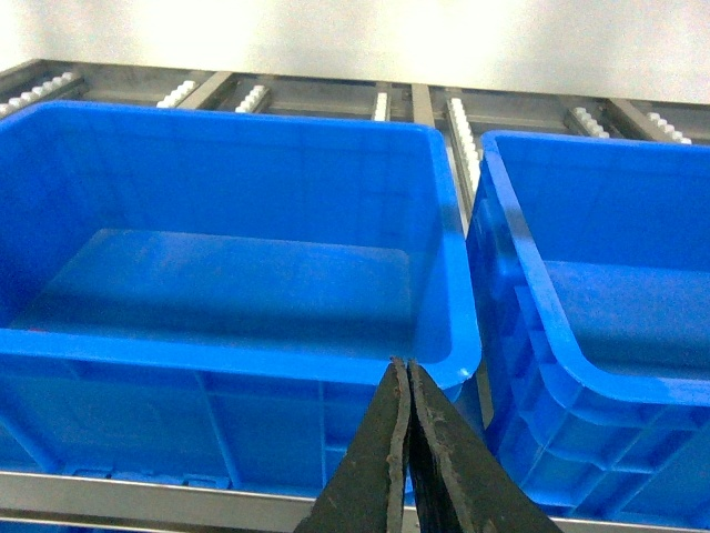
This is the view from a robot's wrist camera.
From the lens, pixel (395, 366) is about 97 millimeters away.
Pixel (388, 173) has a depth from the camera of 488 millimeters.
In camera coordinates, pixel (516, 491) has a depth of 64 millimeters.
Relative to the camera, pixel (392, 241) sits at a depth of 543 millimeters.
